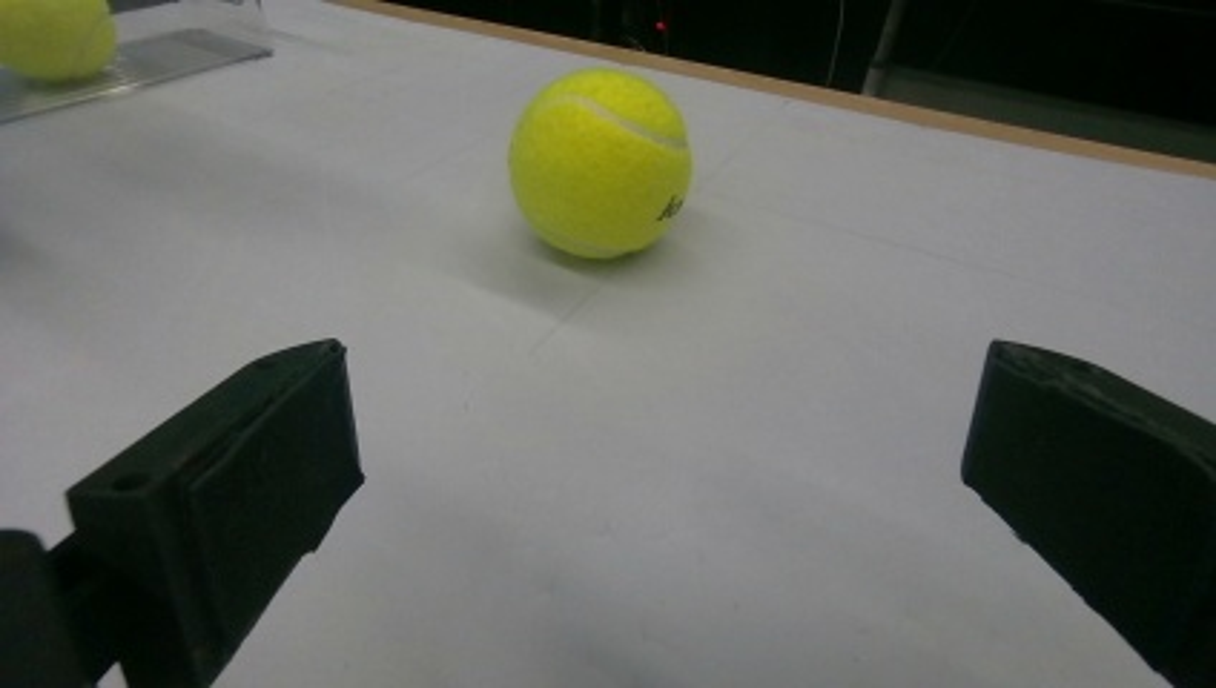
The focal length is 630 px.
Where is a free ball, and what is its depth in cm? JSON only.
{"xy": [600, 161], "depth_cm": 19.9}
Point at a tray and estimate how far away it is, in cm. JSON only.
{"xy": [159, 58], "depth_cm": 37.4}
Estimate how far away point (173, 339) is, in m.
0.198
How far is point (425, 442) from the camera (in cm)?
17.1
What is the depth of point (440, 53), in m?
0.439
